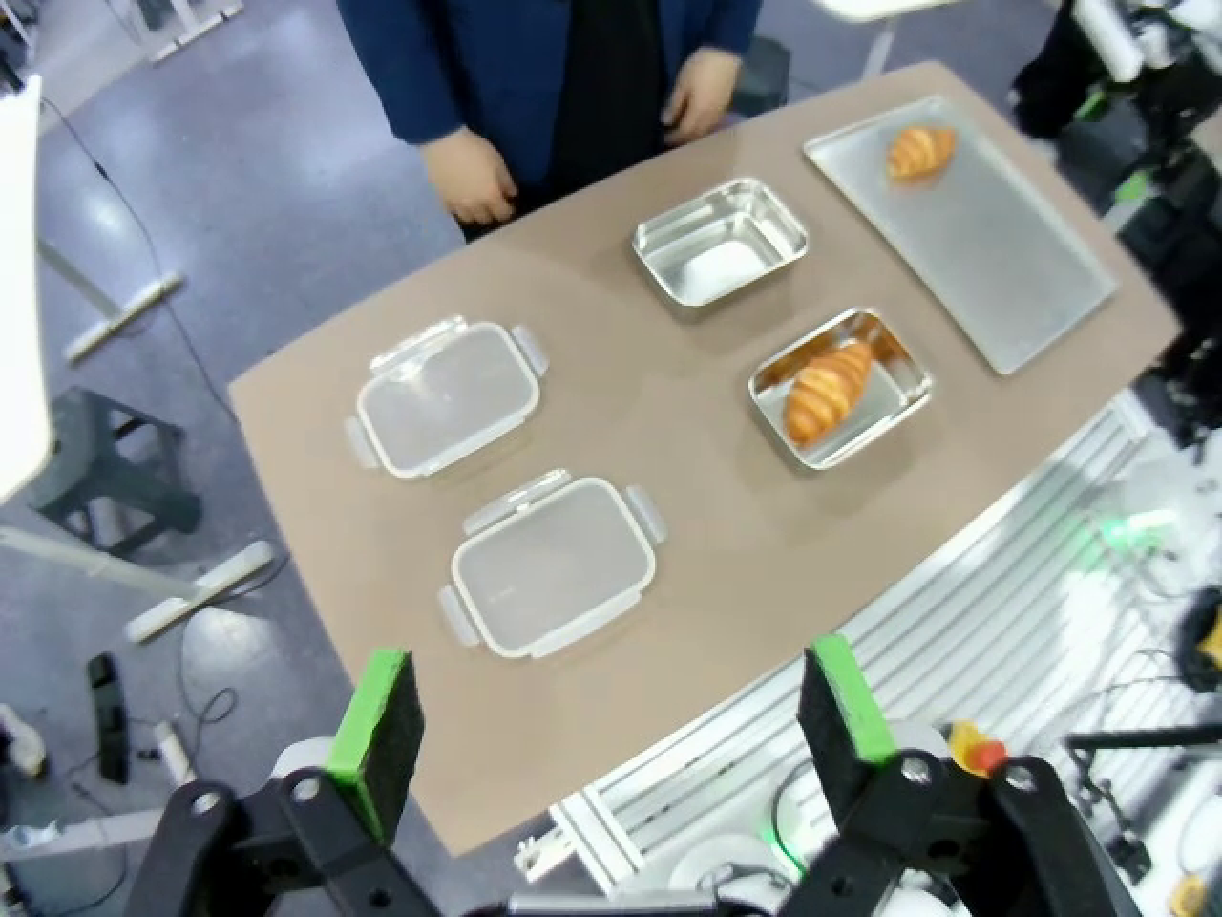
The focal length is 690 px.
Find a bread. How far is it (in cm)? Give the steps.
Pixel: (829, 386)
Endpoints: (806, 365), (848, 414)
Span in pixels = √((848 - 806)² + (414 - 365)²) = 65 px
Real span ≈ 6.9 cm
Distance = focal length · real span / span in pixels = 690 · 6.9 / 65 = 73.2 cm
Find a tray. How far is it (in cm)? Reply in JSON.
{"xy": [978, 234], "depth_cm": 82.0}
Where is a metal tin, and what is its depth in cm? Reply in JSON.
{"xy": [722, 239], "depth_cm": 81.3}
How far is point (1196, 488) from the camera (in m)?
0.678
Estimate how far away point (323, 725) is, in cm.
144.5
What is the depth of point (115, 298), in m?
1.835
